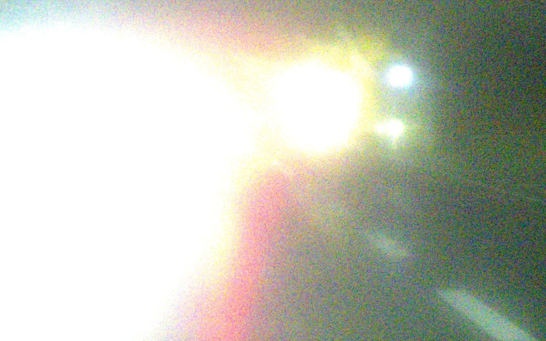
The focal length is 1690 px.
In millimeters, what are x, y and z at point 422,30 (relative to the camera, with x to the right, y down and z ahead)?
(5073, -4721, 57223)

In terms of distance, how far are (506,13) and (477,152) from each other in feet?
15.6

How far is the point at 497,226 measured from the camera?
57016mm

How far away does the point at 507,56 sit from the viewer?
5687cm

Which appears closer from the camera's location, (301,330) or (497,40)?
(301,330)

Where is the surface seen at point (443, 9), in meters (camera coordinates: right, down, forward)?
(5.77, -5.43, 57.09)

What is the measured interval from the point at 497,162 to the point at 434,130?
2.36m

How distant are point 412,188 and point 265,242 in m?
30.9

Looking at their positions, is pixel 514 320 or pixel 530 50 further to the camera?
pixel 530 50

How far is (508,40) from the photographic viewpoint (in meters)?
56.9

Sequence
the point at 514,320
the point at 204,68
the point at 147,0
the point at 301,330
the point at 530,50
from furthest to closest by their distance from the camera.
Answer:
the point at 147,0 → the point at 530,50 → the point at 204,68 → the point at 514,320 → the point at 301,330

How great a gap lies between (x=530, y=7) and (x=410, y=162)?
655 cm

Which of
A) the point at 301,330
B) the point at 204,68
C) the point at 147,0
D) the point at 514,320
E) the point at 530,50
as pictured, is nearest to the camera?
the point at 301,330

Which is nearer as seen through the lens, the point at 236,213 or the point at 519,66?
the point at 236,213

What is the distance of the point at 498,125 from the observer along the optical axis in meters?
57.0

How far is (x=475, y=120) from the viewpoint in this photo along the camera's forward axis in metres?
57.2

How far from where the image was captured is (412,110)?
57.4m

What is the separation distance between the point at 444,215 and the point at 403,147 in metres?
2.70

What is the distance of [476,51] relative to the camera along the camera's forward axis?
57.0 meters

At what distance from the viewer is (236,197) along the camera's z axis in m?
26.8

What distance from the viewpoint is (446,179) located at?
5727 centimetres

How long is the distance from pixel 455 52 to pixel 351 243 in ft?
24.1

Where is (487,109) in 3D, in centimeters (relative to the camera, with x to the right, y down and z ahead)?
(724, -205, 5709)
